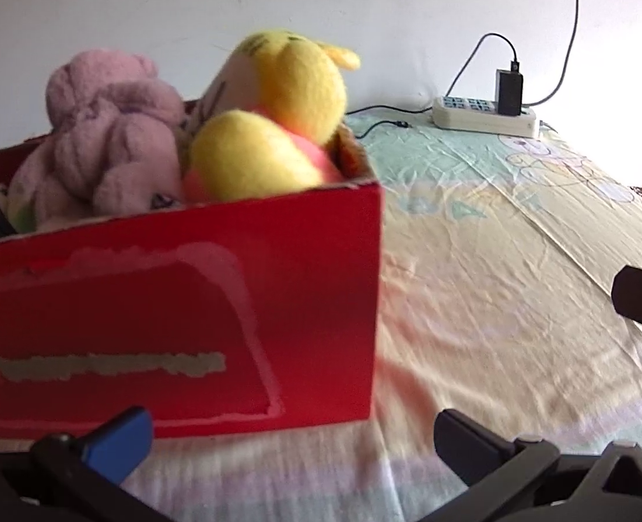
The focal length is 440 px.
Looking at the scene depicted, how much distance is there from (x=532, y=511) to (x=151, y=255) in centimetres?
14.0

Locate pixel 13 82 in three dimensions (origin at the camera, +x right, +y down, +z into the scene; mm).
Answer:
(-549, -345, 595)

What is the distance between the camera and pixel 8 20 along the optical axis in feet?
1.740

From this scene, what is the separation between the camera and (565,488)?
77mm

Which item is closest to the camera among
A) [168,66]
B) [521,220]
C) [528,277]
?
[528,277]

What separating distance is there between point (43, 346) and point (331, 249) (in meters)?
0.134

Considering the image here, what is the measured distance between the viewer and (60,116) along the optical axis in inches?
8.03

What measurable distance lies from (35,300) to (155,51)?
0.619 metres

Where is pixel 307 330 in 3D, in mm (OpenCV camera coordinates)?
(-5, 29, 177)

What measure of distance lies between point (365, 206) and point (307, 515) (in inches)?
5.39

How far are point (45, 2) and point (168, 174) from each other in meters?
0.679

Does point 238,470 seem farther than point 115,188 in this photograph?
Yes

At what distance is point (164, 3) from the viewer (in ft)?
1.908

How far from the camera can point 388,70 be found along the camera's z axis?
2.259 feet

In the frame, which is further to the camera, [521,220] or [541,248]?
[521,220]

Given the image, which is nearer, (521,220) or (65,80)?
(65,80)

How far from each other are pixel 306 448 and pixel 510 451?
0.132 metres

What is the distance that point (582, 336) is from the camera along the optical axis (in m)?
0.257

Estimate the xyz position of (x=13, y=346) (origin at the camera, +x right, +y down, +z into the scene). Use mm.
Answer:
(-142, 36, 161)

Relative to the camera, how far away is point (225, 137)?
137mm

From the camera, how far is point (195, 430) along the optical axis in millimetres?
204

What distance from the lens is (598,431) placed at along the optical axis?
0.193m

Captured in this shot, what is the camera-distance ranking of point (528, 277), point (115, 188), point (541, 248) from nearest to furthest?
point (115, 188), point (528, 277), point (541, 248)
